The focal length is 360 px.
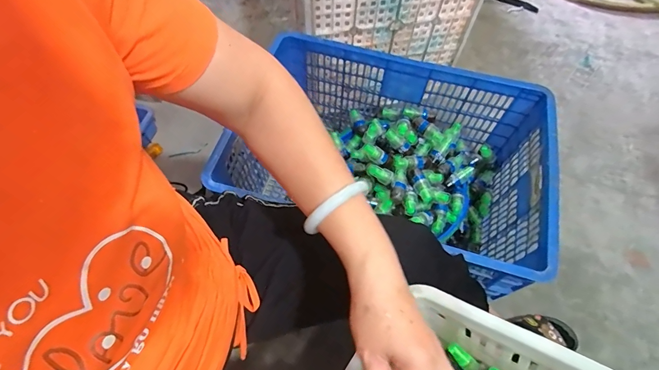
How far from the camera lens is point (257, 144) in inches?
13.21

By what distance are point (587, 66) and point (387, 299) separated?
135.8 cm

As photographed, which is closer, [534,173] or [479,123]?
[534,173]

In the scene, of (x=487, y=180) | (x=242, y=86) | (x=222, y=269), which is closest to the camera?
(x=242, y=86)

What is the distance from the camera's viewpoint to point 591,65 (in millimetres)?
1230

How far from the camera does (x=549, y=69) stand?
3.887ft

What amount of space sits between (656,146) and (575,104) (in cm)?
24.9

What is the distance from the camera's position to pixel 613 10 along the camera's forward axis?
53.41 inches

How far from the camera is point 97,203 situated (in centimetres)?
20.2

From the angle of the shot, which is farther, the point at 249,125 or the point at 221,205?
the point at 221,205

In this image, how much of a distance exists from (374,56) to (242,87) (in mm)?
525

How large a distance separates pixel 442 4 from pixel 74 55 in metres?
0.822

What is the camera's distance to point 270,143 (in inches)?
12.92

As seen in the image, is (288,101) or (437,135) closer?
(288,101)

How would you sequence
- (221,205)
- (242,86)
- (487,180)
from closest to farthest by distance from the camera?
(242,86)
(221,205)
(487,180)

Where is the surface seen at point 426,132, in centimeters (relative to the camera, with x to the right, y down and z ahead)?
(22.5, -12.3, 82.7)

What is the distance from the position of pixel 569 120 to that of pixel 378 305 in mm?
1115

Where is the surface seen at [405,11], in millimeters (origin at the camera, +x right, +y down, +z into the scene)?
(170, -390, 800)

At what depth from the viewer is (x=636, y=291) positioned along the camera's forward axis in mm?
858

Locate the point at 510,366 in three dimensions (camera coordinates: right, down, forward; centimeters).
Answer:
(19.6, 19.7, 38.5)

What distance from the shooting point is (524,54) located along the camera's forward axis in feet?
4.075

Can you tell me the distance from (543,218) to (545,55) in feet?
2.936

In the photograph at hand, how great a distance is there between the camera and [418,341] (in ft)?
0.914
